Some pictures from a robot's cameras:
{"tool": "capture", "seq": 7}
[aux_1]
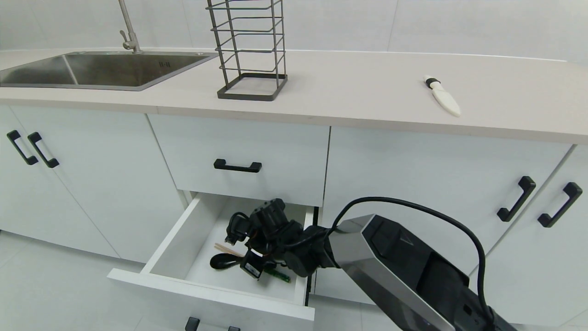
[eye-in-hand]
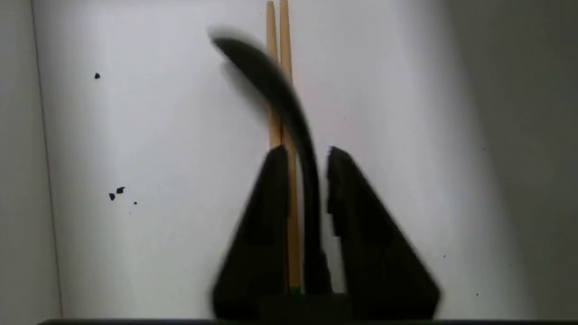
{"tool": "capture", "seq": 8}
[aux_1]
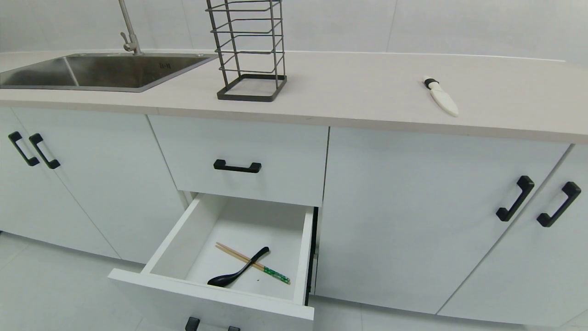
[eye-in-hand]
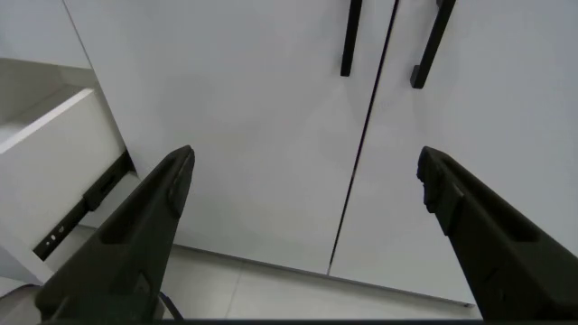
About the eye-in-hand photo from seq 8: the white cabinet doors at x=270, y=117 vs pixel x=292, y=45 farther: the white cabinet doors at x=270, y=117
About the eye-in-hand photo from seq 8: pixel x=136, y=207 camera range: 9 centimeters
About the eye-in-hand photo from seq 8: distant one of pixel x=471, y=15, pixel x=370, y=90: pixel x=370, y=90
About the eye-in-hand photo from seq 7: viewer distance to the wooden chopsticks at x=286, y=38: 17 centimeters
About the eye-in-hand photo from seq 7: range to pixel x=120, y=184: 15 centimeters
